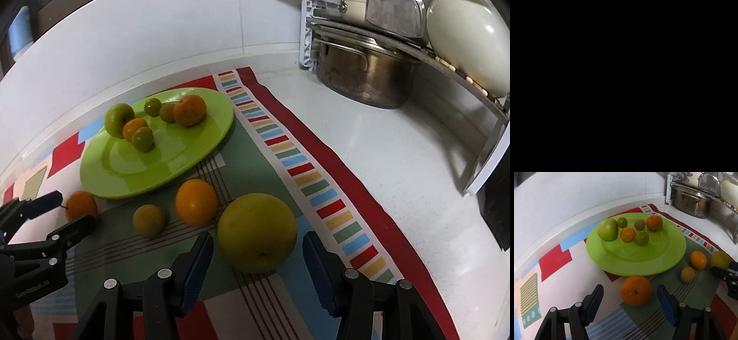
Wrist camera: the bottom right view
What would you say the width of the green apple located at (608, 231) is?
4.8 cm

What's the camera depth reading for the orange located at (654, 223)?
20.3 cm

